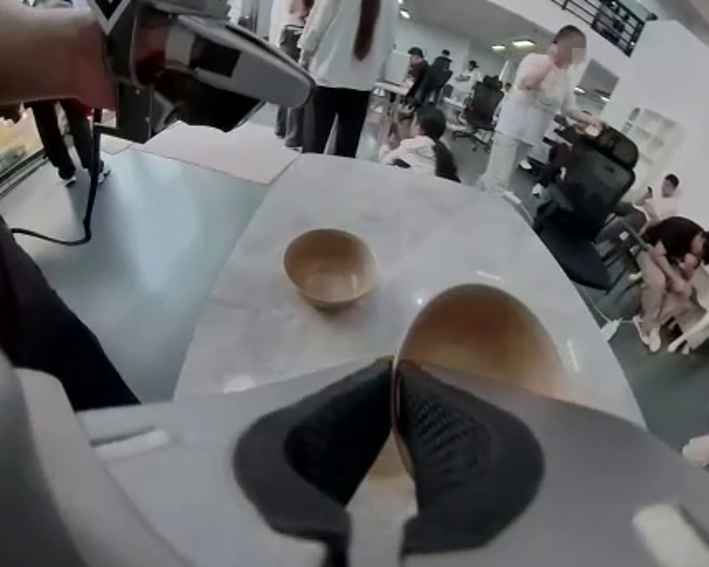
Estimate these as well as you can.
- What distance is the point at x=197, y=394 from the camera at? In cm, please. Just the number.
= 23.7
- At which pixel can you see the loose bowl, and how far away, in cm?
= x=329, y=268, 35.7 centimetres
